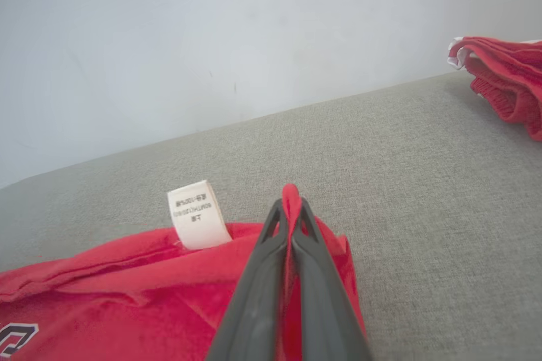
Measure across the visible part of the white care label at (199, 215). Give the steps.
Actual size ≈ 2.6 cm
Opposite edges: (173, 226), (220, 208)
Size in pixels = √((220 - 173)² + (226 - 208)²) = 50 px
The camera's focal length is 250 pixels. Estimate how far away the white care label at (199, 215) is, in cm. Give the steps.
Depth = focal length × actual size / size in pixels = 250 × 2.6 / 50 = 13.0 cm
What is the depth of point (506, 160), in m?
0.18
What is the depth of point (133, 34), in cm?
41.5
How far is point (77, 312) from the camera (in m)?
0.16
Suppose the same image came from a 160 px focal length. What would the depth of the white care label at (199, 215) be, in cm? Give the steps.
Depth = focal length × actual size / size in pixels = 160 × 2.6 / 50 = 8.3 cm
